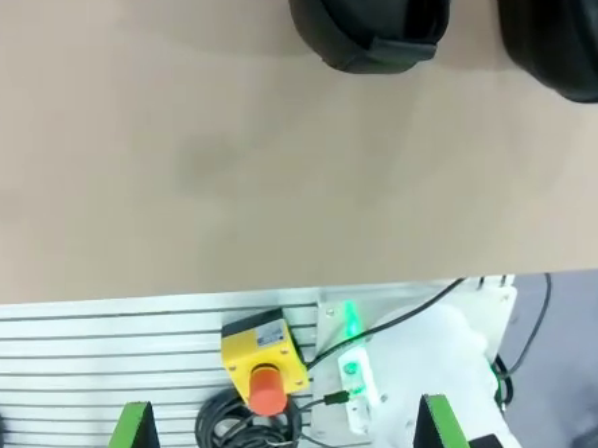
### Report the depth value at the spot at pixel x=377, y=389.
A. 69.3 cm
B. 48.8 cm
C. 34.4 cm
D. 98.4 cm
B.

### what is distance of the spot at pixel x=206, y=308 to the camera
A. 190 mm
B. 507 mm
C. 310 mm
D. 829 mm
B.

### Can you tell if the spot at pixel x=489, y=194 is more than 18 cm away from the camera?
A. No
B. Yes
B.

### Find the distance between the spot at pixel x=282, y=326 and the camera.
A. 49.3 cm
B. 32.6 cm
A.

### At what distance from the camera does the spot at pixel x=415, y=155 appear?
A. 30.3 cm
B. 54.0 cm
A.

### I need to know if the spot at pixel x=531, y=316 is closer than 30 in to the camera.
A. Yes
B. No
B.

